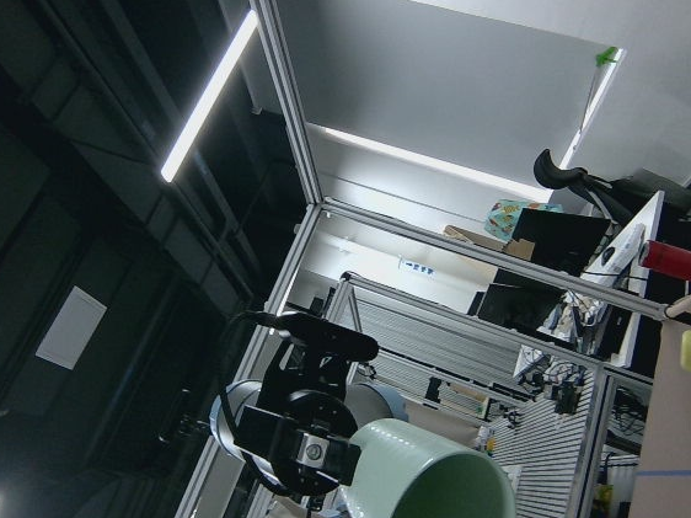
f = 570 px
(1) depth of point column 626, row 36
Solution: 2.97 meters
(2) I'd like to know the distance between point column 664, row 417 and point column 649, row 10.
Solution: 2.38 meters
(3) What's the depth to point column 621, row 204?
Solution: 2.50 meters
(4) How far into the scene is point column 678, row 156, counting from the camera?
Solution: 3.58 meters
(5) Tell me which of point column 593, row 404 and point column 649, row 10 sits nearer to the lens.
Solution: point column 593, row 404
(6) What is the depth value of point column 668, row 153?
Solution: 3.60 meters
(7) What distance separates point column 664, row 417 from the camera?
Solution: 1.21 meters
(8) How far is point column 626, row 36 away from point column 593, row 404?
Solution: 2.10 meters
